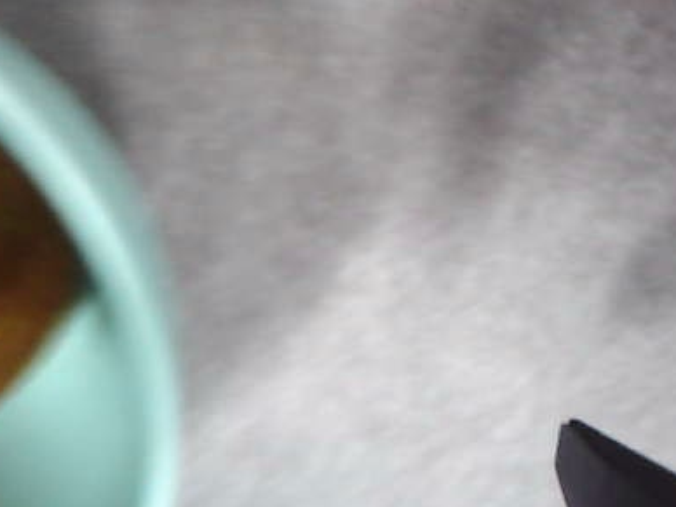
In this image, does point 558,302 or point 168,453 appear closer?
point 168,453

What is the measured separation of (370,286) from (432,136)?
0.099ft

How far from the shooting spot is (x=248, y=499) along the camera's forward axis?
6.55 inches

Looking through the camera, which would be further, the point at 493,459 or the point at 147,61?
the point at 493,459

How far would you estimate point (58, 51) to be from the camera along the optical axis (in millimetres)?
133

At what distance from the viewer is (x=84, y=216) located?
0.09 metres

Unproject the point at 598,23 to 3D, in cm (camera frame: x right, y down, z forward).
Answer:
(4.2, -3.7, 13.2)

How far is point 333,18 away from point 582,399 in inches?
3.40

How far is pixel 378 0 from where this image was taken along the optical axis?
0.428ft

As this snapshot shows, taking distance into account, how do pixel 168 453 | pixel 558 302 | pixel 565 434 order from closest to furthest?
pixel 168 453 → pixel 565 434 → pixel 558 302

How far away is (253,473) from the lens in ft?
0.54

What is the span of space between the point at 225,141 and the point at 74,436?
0.06m

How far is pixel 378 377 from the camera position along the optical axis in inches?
6.12

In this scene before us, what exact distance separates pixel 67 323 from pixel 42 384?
0.59 inches

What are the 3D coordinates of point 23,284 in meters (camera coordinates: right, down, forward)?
(-0.048, 0.005, 0.116)

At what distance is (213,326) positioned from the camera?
15.2cm

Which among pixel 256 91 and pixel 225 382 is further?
pixel 225 382

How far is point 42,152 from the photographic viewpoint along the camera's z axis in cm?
8.5

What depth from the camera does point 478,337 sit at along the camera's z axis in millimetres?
152

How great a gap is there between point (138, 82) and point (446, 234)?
61 millimetres

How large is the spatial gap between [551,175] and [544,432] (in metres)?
0.05

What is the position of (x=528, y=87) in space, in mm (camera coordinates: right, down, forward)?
(32, -28, 135)

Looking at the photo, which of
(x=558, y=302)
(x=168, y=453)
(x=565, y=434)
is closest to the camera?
(x=168, y=453)
